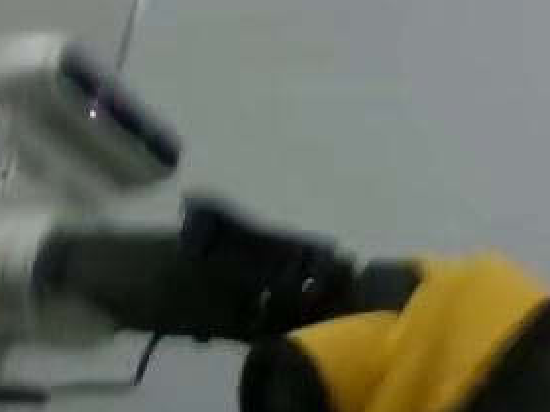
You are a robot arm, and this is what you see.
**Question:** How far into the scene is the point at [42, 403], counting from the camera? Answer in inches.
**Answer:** approximately 31.3in

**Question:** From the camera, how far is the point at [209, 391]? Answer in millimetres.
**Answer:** approximately 833mm

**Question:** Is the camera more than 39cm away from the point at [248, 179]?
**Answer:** yes

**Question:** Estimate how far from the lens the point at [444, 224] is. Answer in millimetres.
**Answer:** approximately 912mm

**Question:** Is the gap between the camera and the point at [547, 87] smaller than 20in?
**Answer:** no

